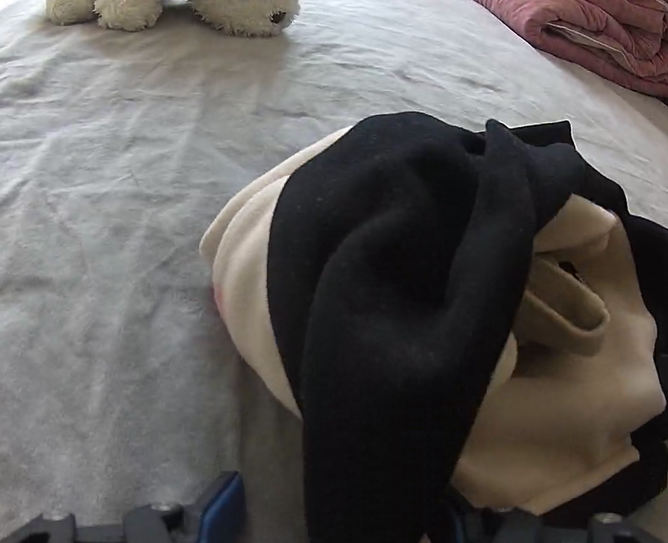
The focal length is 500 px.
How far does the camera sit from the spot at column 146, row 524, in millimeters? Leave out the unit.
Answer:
82
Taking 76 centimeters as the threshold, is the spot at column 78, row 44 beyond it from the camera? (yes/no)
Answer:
No
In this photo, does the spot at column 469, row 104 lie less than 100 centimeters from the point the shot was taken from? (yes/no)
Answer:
Yes
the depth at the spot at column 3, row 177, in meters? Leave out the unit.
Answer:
0.223
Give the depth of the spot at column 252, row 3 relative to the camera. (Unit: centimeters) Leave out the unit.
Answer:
43.1
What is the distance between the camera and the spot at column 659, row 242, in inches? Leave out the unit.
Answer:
7.9
